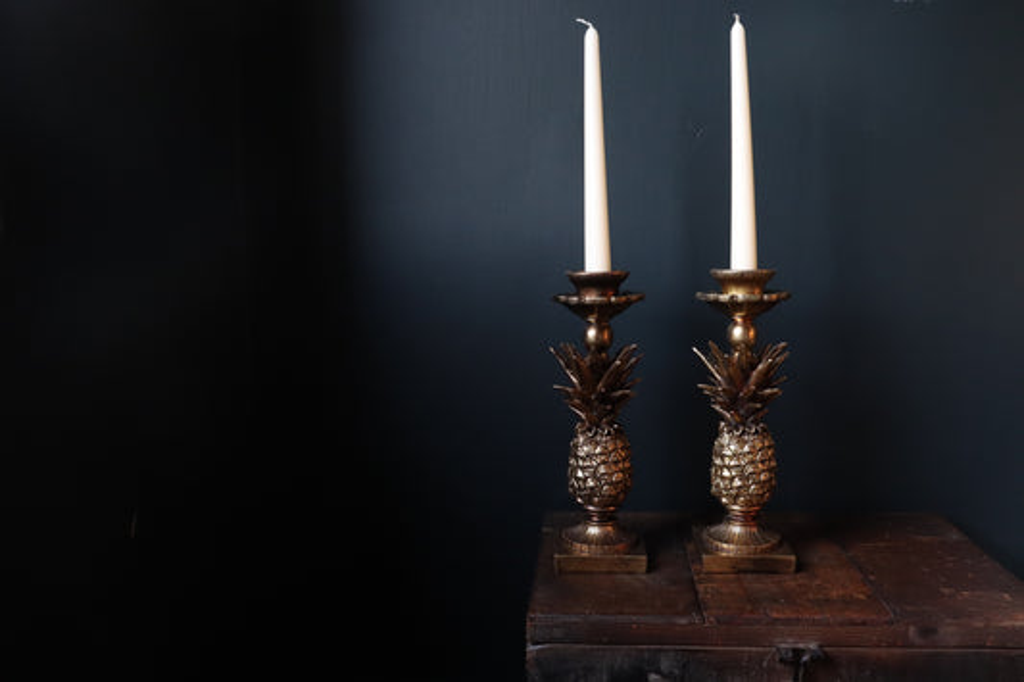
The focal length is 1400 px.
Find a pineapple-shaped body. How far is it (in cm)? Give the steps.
Pixel: (742, 423)
Endpoints: (742, 508), (744, 346)
Apparent size = √((744 - 742)² + (508 - 346)²) = 162 px
Physical size ≈ 14.7 cm
Distance = focal length × physical size / apparent size = 1400 × 14.7 / 162 = 127.0 cm
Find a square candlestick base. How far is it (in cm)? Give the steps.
Pixel: (748, 560)
Endpoints: (698, 552), (796, 563)
Apparent size = √((796 - 698)² + (563 - 552)²) = 99 px
Physical size ≈ 9.0 cm
Distance = focal length × physical size / apparent size = 1400 × 9.0 / 99 = 127.3 cm
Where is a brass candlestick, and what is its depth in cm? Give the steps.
Pixel: (598, 433)
Endpoints: (598, 275), (598, 571)
Apparent size = 571 - 275 = 296 px
Physical size ≈ 27.1 cm
Distance = focal length × physical size / apparent size = 1400 × 27.1 / 296 = 128.2 cm
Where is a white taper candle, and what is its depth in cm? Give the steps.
Pixel: (742, 156)
Endpoints: (736, 14), (744, 267)
Apparent size = √((744 - 736)² + (267 - 14)²) = 253 px
Physical size ≈ 22.8 cm
Distance = focal length × physical size / apparent size = 1400 × 22.8 / 253 = 126.2 cm
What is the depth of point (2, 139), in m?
1.119
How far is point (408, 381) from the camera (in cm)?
153.7
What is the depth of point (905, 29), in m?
1.459
